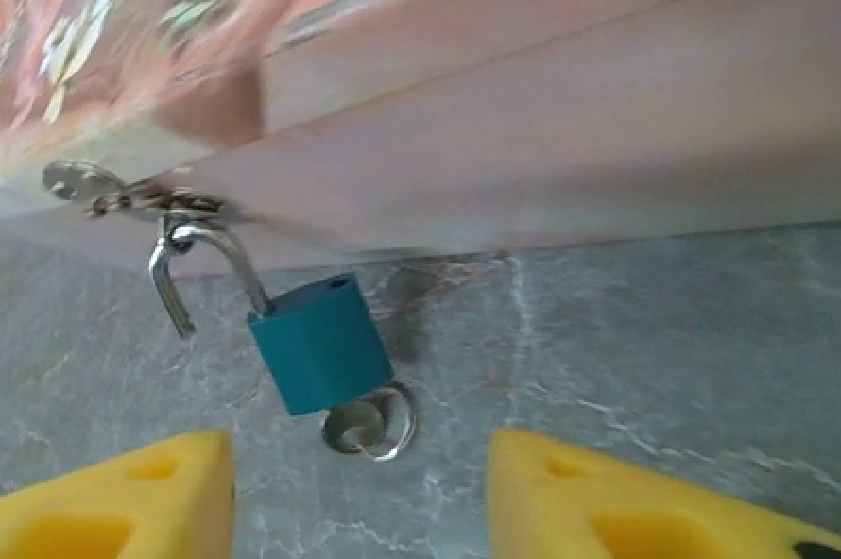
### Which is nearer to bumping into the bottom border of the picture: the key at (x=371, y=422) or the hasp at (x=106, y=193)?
The key.

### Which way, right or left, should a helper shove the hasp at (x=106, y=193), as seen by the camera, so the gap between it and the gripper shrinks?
Right.

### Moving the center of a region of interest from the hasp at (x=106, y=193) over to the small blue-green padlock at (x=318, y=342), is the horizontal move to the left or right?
Right.

